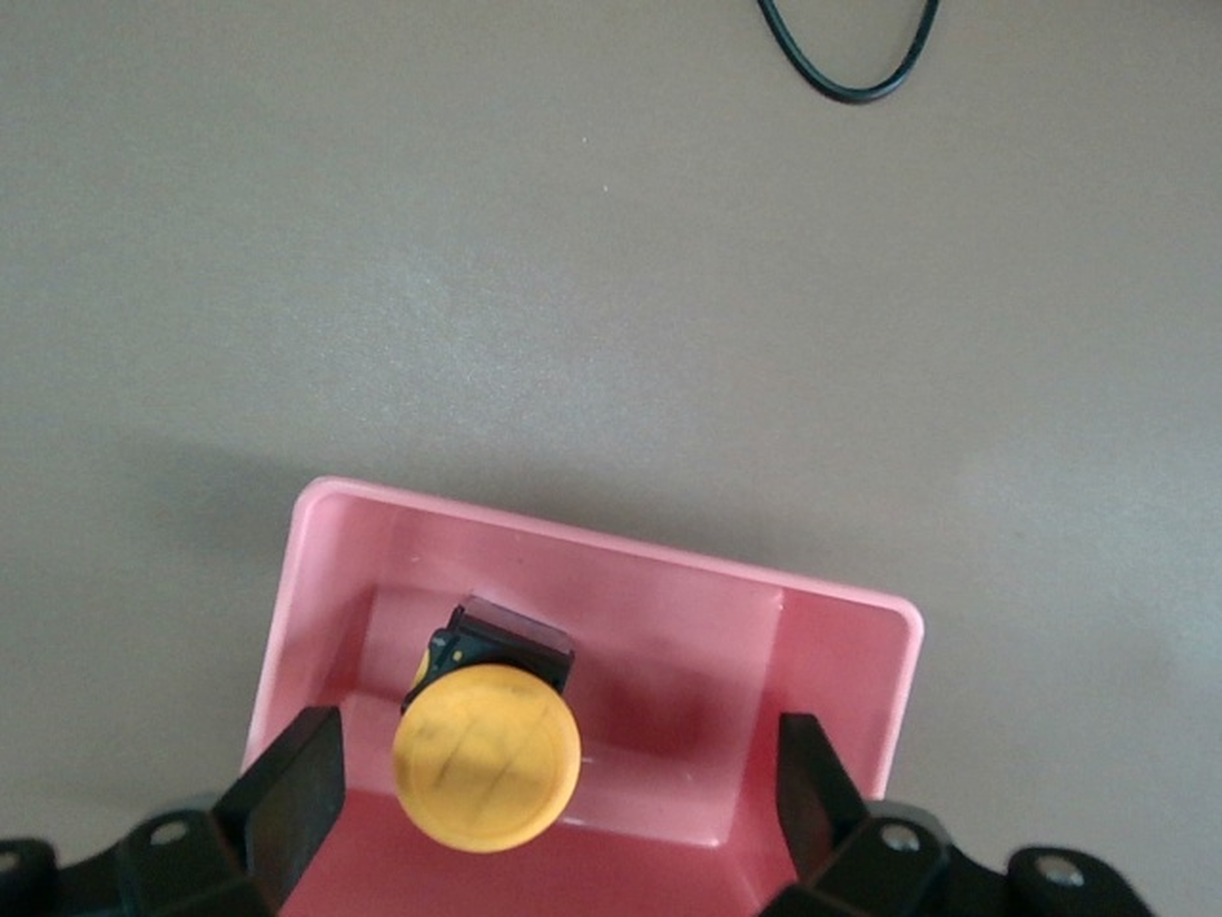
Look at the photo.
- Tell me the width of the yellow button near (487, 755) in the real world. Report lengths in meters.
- 0.04 meters
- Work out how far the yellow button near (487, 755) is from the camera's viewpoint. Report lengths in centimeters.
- 15 centimeters
